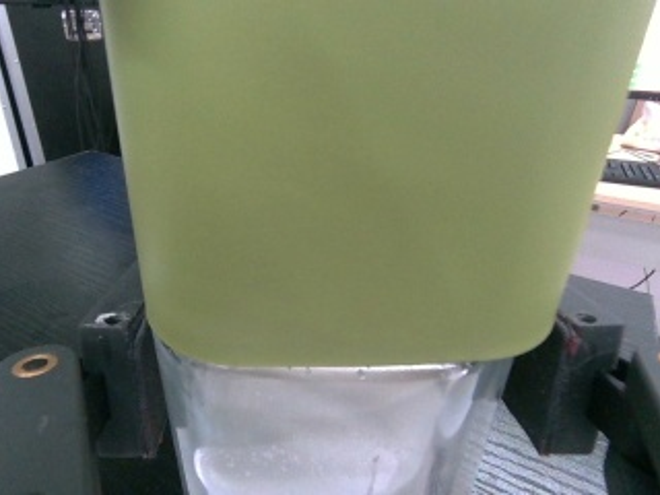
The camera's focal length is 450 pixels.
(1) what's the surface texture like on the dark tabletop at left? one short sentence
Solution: It has fine streaky lines, a bit like wood grain.
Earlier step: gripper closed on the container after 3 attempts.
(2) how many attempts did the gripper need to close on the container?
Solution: 3 attempts
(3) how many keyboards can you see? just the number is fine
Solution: 1 keyboard
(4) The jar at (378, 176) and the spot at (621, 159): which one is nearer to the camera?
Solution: the jar at (378, 176)
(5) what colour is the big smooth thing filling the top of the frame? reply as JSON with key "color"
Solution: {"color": "green"}
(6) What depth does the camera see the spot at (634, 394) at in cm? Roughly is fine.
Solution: approx. 7 centimeters
